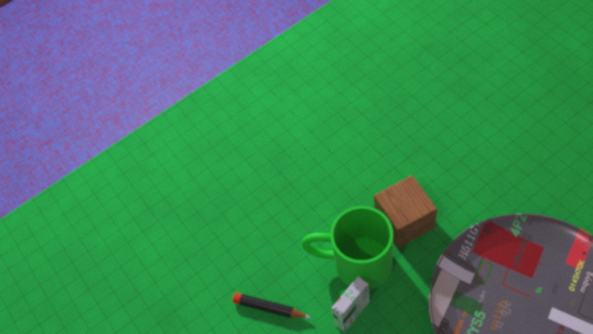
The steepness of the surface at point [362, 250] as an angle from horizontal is 0 degrees.
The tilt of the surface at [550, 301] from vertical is 90 degrees.
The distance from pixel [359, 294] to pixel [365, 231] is 10 cm.
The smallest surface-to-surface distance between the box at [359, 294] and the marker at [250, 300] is 3 cm.
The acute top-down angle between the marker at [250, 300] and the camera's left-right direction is 17 degrees.
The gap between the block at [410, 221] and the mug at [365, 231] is 1 cm.
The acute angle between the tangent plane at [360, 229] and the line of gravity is 0 degrees.
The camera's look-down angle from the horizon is 59 degrees.
